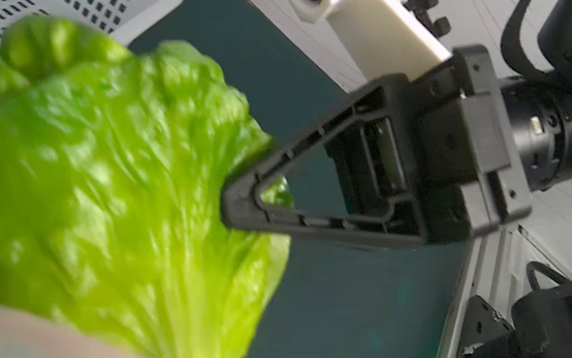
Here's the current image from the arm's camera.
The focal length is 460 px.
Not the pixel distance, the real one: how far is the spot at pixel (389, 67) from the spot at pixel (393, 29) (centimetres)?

1.8

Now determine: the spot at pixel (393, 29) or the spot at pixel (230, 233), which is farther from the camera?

spot at pixel (393, 29)

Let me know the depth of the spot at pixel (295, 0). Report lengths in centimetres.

20.9

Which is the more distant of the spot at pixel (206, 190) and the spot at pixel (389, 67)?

spot at pixel (389, 67)

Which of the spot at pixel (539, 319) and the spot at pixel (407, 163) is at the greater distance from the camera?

spot at pixel (539, 319)

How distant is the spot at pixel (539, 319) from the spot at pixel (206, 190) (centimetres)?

39.3

